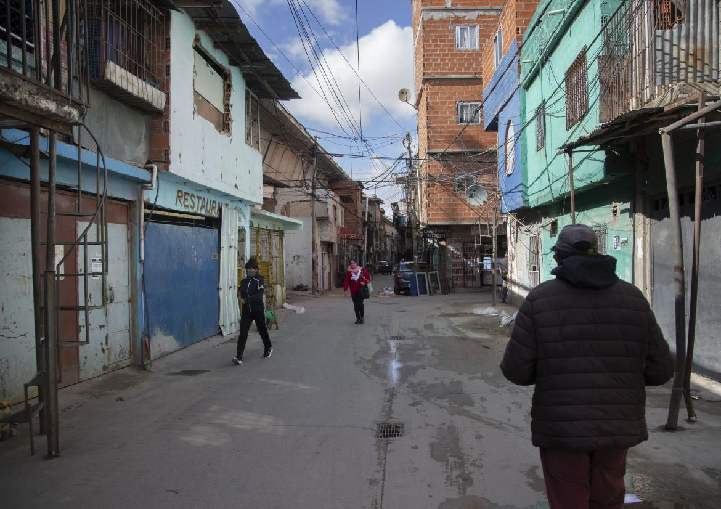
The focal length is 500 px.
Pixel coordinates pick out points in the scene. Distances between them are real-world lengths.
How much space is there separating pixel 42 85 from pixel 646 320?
4.53 m

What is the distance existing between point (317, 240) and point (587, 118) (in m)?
19.0

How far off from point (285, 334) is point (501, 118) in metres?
9.85

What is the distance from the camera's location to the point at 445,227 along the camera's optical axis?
25750 mm

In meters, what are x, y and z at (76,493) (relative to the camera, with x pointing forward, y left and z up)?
(3.51, 2.02, -1.70)

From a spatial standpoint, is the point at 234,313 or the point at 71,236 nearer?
the point at 71,236

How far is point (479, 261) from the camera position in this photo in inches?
1048

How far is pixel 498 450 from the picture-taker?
429 cm

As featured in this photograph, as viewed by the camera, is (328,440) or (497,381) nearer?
(328,440)

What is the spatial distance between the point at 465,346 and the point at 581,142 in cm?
423

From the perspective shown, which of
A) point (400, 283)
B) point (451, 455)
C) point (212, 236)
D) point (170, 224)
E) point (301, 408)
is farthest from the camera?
point (400, 283)

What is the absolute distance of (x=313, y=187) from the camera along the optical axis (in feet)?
76.2

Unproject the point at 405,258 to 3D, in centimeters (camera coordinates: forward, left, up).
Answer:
(5059, -456, -41)

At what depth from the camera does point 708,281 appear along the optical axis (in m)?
6.45

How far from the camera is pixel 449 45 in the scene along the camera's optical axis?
80.7ft

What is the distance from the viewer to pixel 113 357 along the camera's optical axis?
7.27 metres

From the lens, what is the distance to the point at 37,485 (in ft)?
12.0

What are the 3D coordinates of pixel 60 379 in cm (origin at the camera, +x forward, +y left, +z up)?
(601, 365, -151)

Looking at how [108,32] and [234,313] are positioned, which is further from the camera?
[234,313]

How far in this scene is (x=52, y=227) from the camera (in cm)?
431

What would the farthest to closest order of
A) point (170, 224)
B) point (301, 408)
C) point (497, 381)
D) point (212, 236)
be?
point (212, 236)
point (170, 224)
point (497, 381)
point (301, 408)

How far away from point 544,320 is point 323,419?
3385 millimetres

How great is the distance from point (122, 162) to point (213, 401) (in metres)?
3.67
